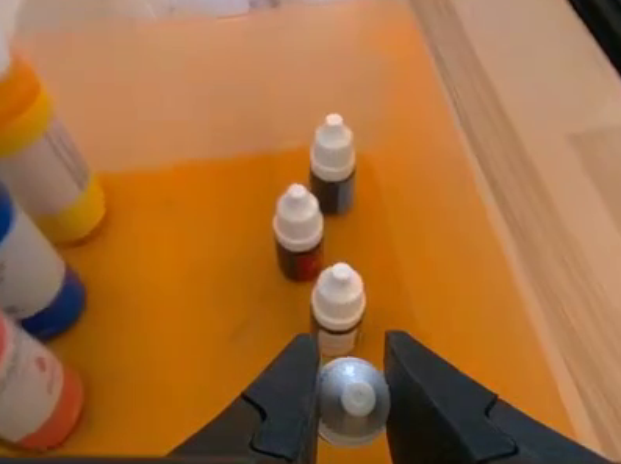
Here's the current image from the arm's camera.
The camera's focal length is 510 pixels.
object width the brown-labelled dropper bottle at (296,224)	18 mm.
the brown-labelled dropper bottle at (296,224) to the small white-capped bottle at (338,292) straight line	33 mm.
